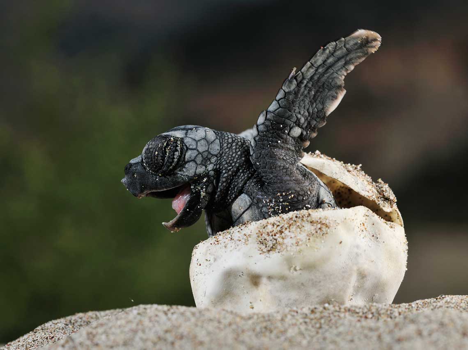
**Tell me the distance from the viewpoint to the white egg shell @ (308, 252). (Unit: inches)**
Approx. 4.6 in

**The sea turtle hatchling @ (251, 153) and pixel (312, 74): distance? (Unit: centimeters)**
Approx. 1.9 cm

